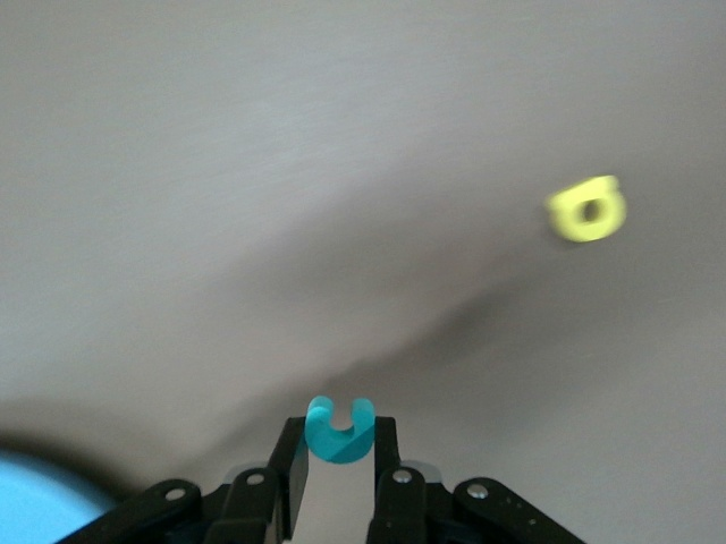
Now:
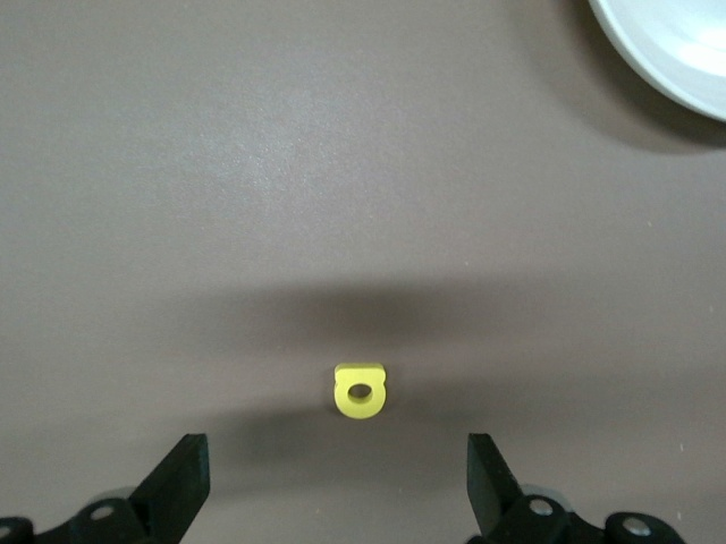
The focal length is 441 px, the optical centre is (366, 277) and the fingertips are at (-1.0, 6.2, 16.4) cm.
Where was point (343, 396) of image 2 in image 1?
[577, 221]
